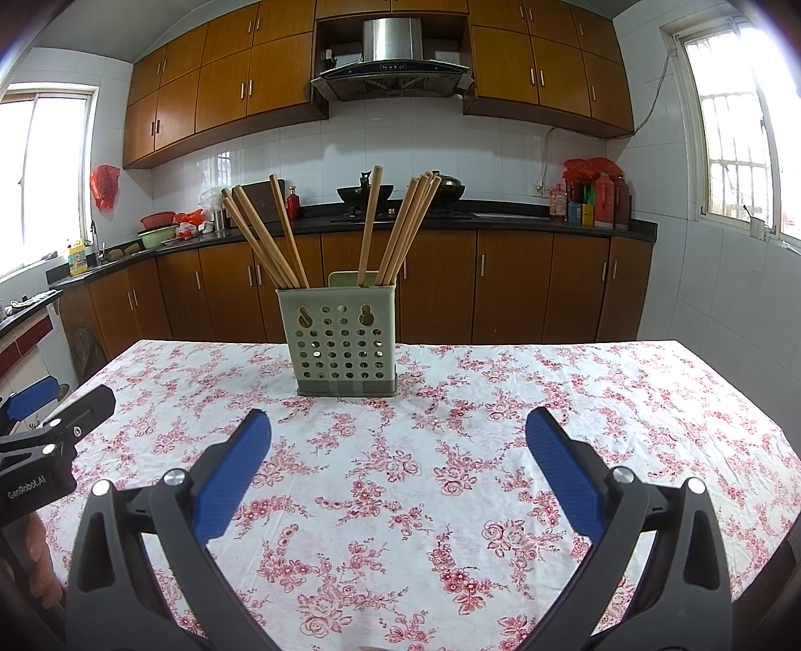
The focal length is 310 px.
So the gripper opens to 3 inches. Is the pale green perforated utensil holder near [340, 326] too wide for it? Answer: yes
Which way does the red floral cloth near [407, 523] have to go in the picture to reach the chopstick near [371, 213]? Up or down? Answer: up
In camera depth, does carrying the red floral cloth near [407, 523] to the pale green perforated utensil holder near [340, 326] take it farther from the lens or closer to the lens? Answer: farther
Starting at the chopstick near [371, 213] in the picture, would you move down or up to reach the pale green perforated utensil holder near [340, 326]? Answer: down
